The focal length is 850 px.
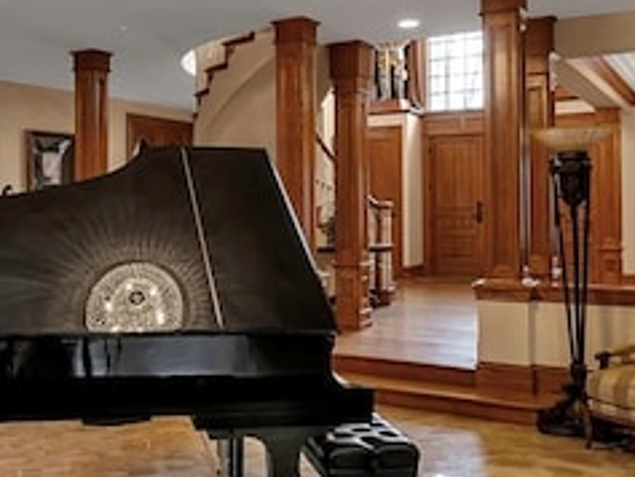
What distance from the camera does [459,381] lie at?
610cm

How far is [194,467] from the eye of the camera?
4.55 meters

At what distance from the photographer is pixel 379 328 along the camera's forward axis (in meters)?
7.78

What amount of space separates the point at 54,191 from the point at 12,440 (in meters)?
2.37

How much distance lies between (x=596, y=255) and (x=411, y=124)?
296cm

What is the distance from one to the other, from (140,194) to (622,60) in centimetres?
696

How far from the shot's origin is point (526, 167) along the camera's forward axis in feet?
19.3

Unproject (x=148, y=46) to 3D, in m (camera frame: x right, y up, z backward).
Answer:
(-1.54, 1.73, -7.40)

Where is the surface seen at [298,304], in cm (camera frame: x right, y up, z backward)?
(-9, -24, -315)

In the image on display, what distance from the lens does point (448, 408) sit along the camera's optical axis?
232 inches

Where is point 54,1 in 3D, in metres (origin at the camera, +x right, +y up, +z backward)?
(-1.86, 1.68, -5.71)

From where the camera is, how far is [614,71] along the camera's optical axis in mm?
9430

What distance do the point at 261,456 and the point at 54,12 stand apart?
3547 millimetres

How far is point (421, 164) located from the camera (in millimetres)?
12381

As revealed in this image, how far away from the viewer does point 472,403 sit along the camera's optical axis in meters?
5.83

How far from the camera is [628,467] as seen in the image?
15.9 feet

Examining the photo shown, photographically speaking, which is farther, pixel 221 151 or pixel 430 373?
pixel 430 373

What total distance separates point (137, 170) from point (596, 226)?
9.15m

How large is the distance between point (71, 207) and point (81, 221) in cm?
8
